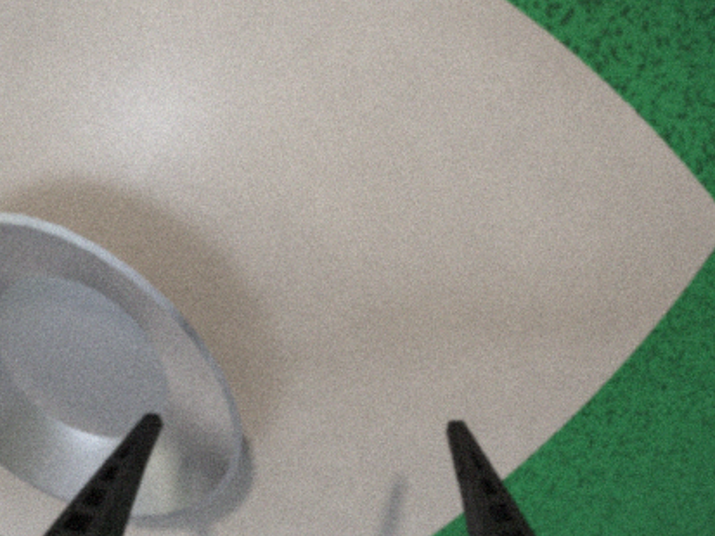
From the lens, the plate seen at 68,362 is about 14.7 cm away.
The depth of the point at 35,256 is 12.1 cm.
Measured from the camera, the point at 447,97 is 11.6 cm away.
